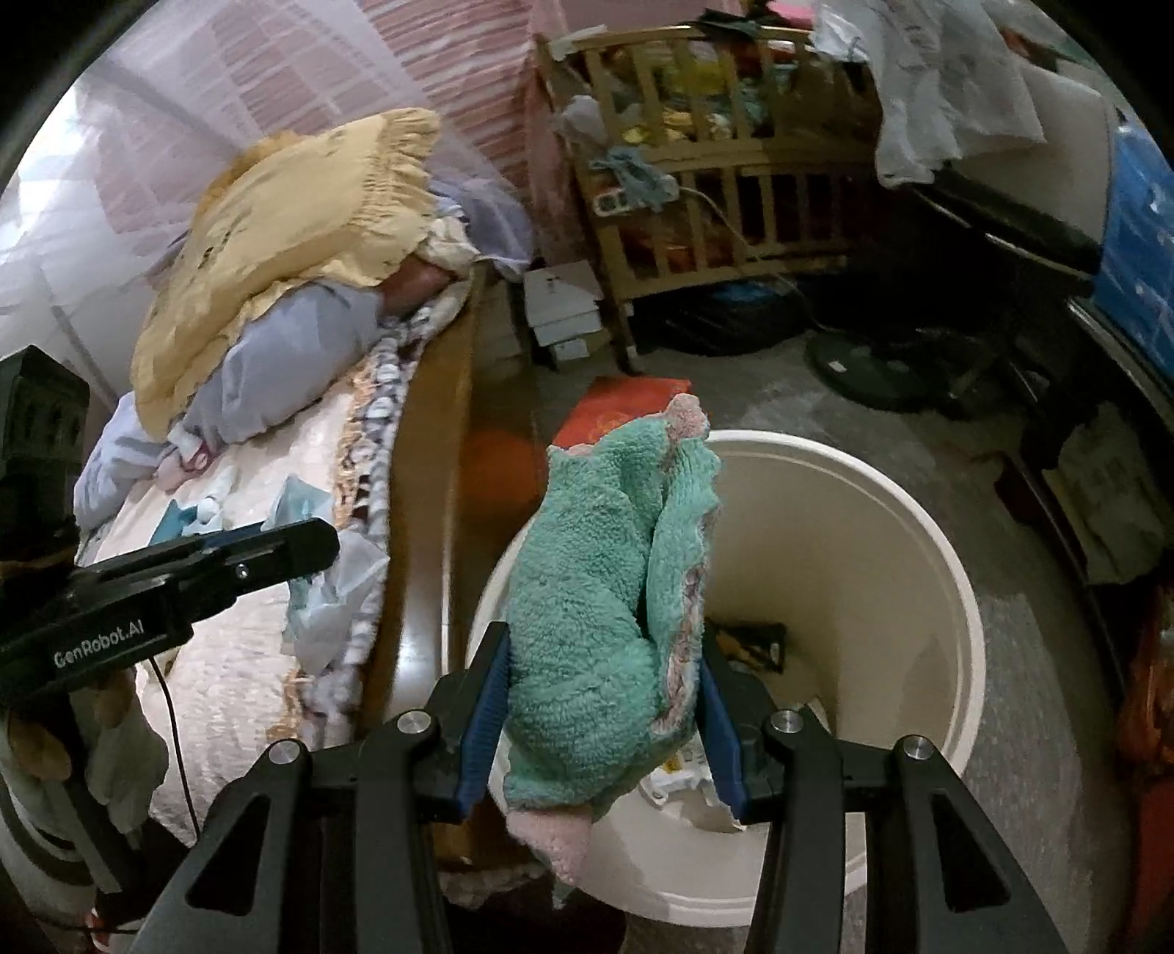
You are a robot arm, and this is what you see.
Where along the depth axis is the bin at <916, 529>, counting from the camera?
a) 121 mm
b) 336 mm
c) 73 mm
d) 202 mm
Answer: d
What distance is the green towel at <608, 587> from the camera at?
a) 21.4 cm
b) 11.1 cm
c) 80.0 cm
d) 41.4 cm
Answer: b
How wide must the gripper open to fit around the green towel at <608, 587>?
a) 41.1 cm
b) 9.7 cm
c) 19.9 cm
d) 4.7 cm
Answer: d
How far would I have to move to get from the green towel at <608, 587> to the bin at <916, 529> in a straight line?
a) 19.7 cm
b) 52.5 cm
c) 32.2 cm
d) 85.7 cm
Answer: a
